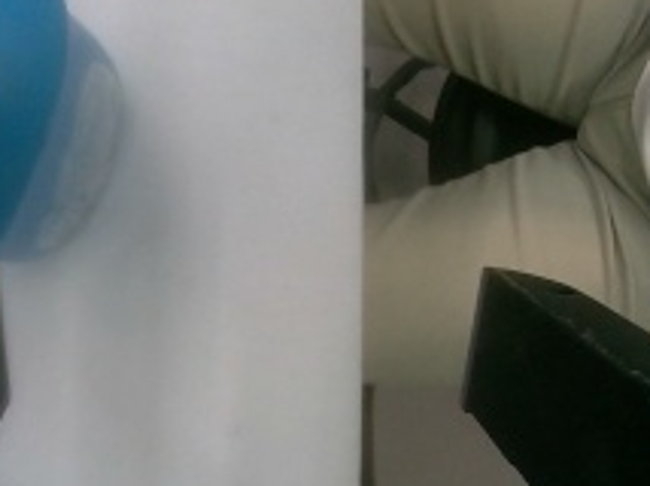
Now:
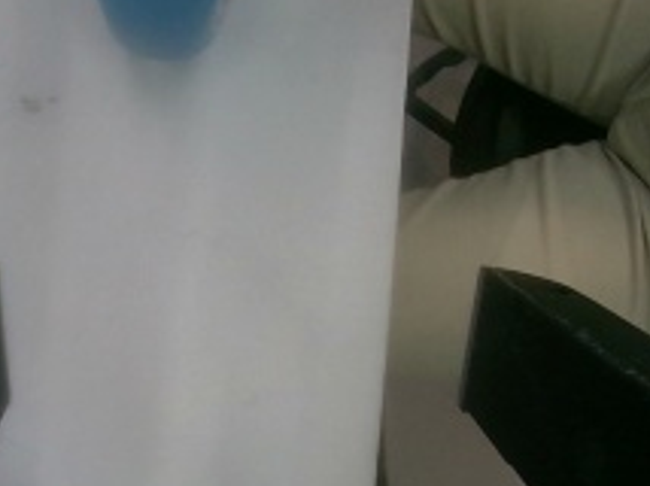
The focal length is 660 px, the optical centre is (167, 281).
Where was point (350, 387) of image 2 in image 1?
[329, 411]
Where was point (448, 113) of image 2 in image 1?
[424, 112]
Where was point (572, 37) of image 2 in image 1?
[535, 44]
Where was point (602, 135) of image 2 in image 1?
[572, 136]
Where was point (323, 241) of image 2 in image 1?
[292, 273]
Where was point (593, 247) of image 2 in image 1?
[567, 249]
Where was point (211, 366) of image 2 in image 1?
[192, 400]
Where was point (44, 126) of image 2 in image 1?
hidden
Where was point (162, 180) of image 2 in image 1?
[133, 225]
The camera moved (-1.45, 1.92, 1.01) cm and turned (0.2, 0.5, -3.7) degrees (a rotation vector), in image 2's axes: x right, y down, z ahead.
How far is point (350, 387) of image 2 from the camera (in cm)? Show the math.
Same point in image 1: (329, 411)
Lens distortion: small
Without the rotation = (329, 411) rotated by (-0.2, -0.5, 3.7) degrees = (314, 423)
Shift in x = 314 - 350 = -36 px
Pixels from centre = 314 - 167 = 147 px
Depth = (focal length * move right - pixels from centre * move ahead) / shift = (660 * (-1.45) - 147 * 1.01) / (-36) = (-957 - 148.47) / (-36) = -1105.47 / (-36) = 30.7 cm
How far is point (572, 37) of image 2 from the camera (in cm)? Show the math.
Same point in image 1: (535, 44)
Lens distortion: small
Without the rotation = (535, 44) rotated by (-0.2, -0.5, 3.7) degrees = (541, 72)
Shift in y = 72 - 37 = 35 px
Pixels from centre = 72 - 281 = -209 px
Depth = (focal length * move down - pixels from centre * move ahead) / shift = (660 * 1.92 - (-209) * 1.01) / 35 = (1267.2 - (-211.09)) / 35 = 1478.29 / 35 = 42.2 cm
